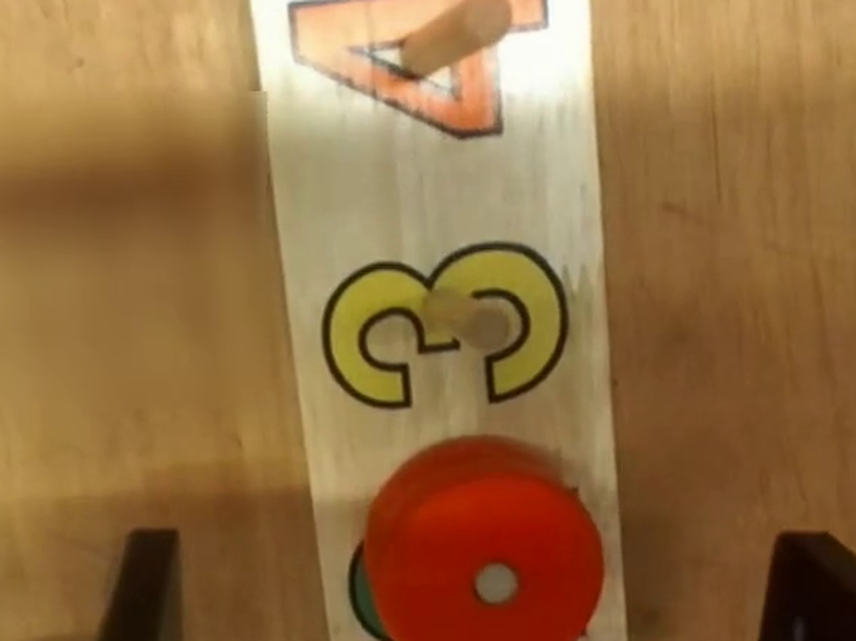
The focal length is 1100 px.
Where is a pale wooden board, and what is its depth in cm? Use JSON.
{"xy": [395, 193], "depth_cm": 19.0}
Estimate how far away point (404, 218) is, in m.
0.19
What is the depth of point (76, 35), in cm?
18.4
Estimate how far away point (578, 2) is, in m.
0.18
